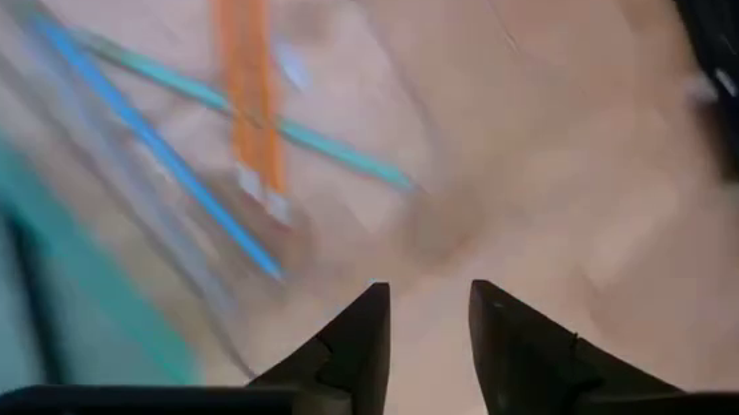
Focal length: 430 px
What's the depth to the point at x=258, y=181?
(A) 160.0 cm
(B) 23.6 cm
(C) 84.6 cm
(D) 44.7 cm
(B)

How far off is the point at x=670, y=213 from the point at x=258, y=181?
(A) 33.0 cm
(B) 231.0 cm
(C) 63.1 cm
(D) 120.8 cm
(A)

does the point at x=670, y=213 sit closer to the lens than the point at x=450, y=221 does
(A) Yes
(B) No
(B)

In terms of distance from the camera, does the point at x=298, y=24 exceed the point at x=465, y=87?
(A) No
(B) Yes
(A)

